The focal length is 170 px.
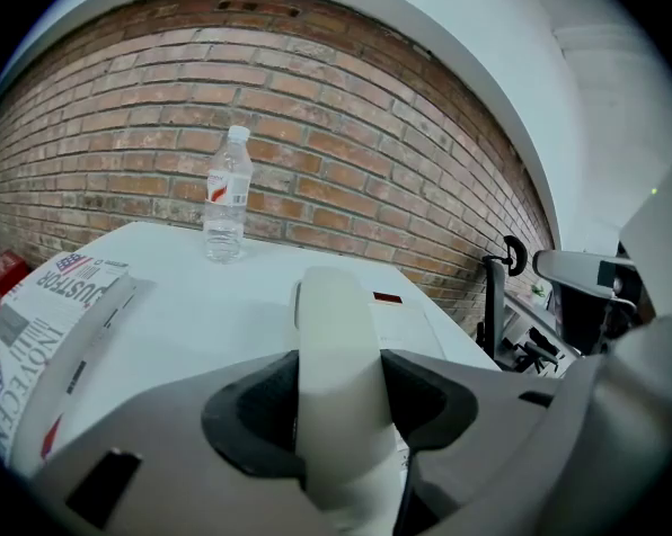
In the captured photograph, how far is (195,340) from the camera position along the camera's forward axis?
0.456 ft

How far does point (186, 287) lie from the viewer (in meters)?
0.195

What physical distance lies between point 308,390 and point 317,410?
1.1cm

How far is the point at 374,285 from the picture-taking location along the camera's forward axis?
393mm

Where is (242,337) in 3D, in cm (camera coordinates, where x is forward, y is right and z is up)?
(16.8, -10.3, -7.7)

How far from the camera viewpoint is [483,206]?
569 mm

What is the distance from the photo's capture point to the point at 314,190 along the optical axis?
0.404 meters

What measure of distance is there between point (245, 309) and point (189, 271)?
12.6cm

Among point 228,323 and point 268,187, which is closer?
point 228,323

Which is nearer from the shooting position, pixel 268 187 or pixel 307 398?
pixel 307 398

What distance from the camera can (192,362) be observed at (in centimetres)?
11.9

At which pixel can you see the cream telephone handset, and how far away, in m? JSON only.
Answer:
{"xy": [334, 321], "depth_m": 0.088}

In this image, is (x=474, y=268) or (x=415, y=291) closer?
(x=415, y=291)

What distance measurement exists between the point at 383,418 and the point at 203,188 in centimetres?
50.5

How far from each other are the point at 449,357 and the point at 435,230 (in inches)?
18.51

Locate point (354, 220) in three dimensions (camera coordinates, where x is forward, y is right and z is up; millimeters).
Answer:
(467, 52, 135)

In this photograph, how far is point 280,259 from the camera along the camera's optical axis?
1.202ft

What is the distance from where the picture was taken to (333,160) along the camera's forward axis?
14.98 inches
